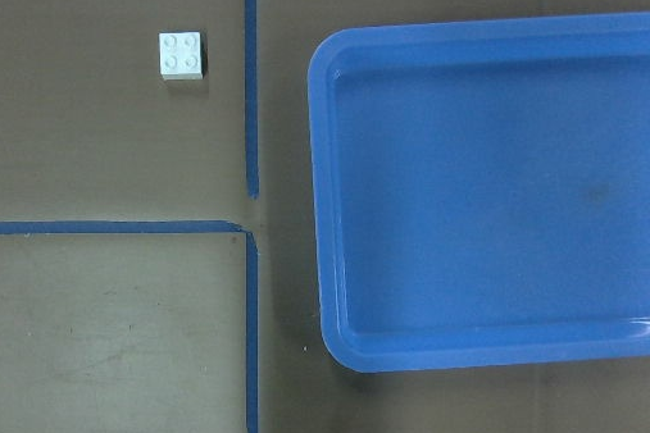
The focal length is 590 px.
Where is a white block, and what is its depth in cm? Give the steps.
Location: (181, 48)
Edges: (180, 32), (180, 78)
Span in pixels = 78 − 32 = 46 px
Physical span ≈ 3.6 cm
Distance = focal length × physical span / span in pixels = 590 × 3.6 / 46 = 46.2 cm
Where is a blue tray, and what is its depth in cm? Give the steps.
Location: (480, 147)
Edges: (477, 22), (496, 364)
Span in pixels = √((496 − 477)² + (364 − 22)²) = 343 px
Physical span ≈ 26.4 cm
Distance = focal length × physical span / span in pixels = 590 × 26.4 / 343 = 45.4 cm
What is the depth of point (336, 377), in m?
0.498
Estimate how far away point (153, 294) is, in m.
0.496
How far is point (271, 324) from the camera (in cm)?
49.7
